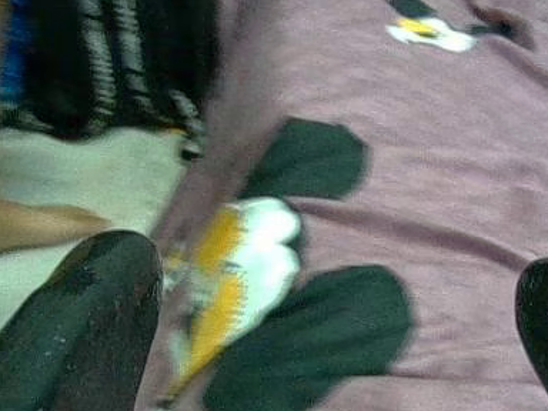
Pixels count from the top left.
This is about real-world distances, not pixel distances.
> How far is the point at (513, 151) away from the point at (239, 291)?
It comes to 19.7 cm.
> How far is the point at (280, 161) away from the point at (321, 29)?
It comes to 22.9 cm.
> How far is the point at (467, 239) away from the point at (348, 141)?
It comes to 11.6 cm.
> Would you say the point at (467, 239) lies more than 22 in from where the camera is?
No.
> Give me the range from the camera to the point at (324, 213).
Its depth is about 32.5 cm.
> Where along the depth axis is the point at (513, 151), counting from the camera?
36.1 cm from the camera.
